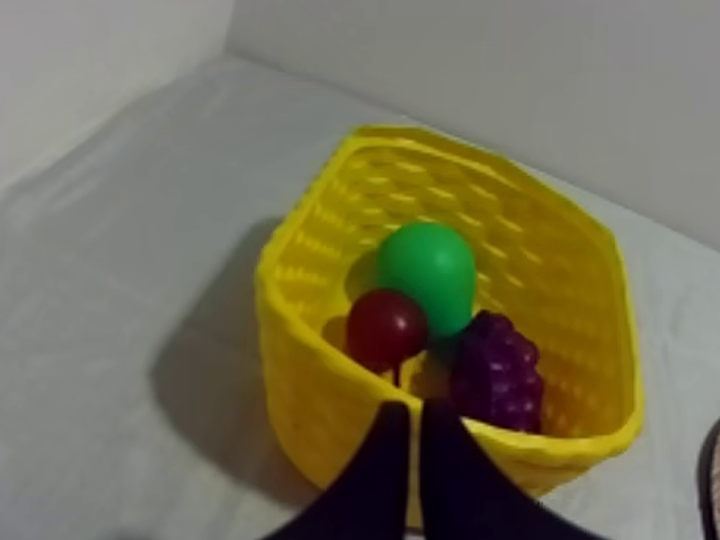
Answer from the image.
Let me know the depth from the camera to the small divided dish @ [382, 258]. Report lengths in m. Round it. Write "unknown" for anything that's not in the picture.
unknown
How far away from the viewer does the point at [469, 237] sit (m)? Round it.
0.42 meters
